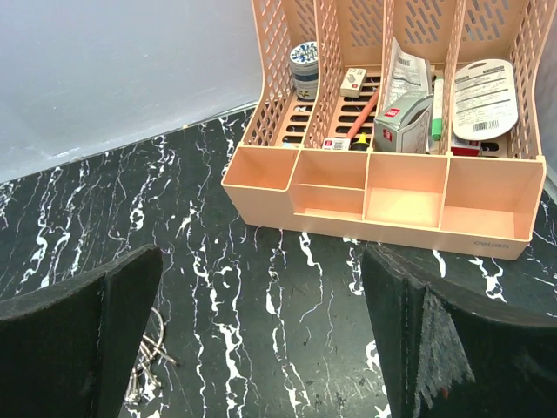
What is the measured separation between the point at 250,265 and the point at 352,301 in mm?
134

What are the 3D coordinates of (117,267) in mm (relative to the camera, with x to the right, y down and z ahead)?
(-52, 18, 109)

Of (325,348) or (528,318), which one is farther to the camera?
(325,348)

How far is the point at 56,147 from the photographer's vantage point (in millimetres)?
653

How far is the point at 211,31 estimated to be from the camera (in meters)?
0.534

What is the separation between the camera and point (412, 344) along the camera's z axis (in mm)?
97

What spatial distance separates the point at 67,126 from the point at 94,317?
656 millimetres

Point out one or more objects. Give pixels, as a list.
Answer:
- ring (163, 325)

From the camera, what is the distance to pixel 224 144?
22.52 inches

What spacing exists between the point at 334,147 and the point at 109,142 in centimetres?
43.4

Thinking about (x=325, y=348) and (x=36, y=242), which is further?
(x=36, y=242)

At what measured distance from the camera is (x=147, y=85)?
585mm

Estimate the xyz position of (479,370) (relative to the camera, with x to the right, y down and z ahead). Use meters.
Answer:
(0.039, 0.031, 0.066)

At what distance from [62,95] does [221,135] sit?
27.9 centimetres

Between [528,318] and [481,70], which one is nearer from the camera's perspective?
[528,318]

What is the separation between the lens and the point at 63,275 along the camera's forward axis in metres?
0.498

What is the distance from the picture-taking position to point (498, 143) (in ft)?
1.443

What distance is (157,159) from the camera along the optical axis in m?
0.592
